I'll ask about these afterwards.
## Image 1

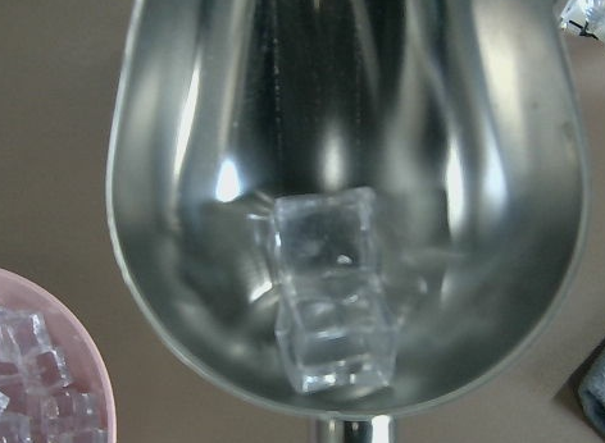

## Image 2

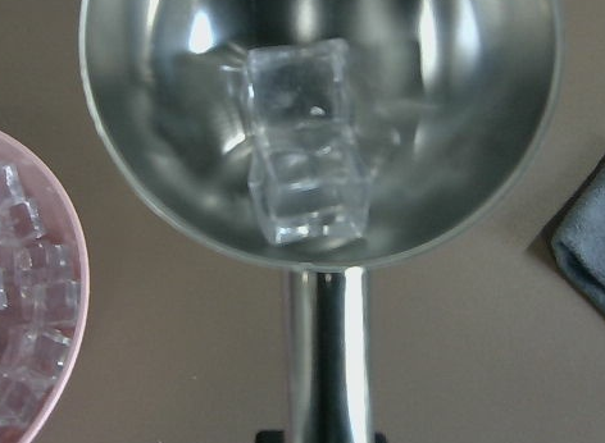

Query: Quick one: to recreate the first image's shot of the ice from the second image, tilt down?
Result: no
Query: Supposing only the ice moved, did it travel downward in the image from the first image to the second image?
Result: no
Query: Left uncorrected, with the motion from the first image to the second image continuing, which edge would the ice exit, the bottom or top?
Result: top
